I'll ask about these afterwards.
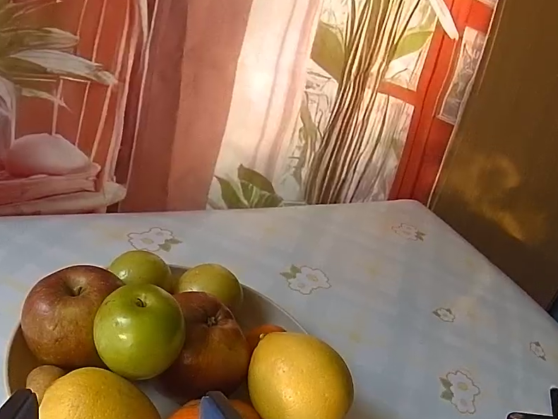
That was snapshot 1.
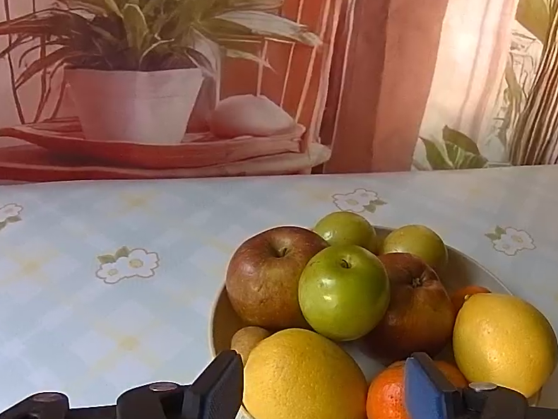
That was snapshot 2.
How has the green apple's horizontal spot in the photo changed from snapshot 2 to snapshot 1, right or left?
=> Left
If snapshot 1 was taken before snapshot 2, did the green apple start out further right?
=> No
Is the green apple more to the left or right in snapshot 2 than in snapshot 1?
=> Right
